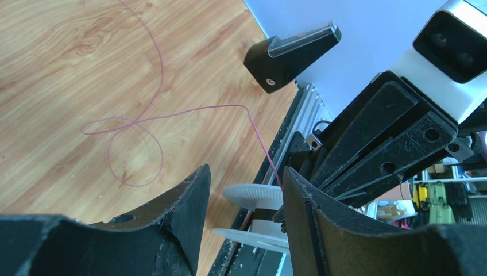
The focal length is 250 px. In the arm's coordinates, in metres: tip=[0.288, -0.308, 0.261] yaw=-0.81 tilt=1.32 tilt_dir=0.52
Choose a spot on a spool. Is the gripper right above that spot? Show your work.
Spool: at (258, 198)
Where the gripper would land: (113, 197)
Gap right in the picture ≈ 0.182 m
Gap up in the picture ≈ 0.009 m
Picture right, in the arm's axes = (cos(yaw), sin(yaw)) = (cos(-0.81), sin(-0.81)) = (0.689, -0.724)
Picture up, in the arm's axes = (-sin(yaw), cos(yaw)) = (0.724, 0.689)
Move = gap right · picture right + gap up · picture up = 0.182 · (0.689, -0.724) + 0.009 · (0.724, 0.689) = (0.132, -0.126) m
Goal = tip + move = (0.288, -0.308) + (0.132, -0.126) = (0.420, -0.434) m
Distance to move = √(0.132² + (-0.126)²) = 0.182 m
Lined up (within 0.02 m)? 0.182 ≥ 0.02, so no
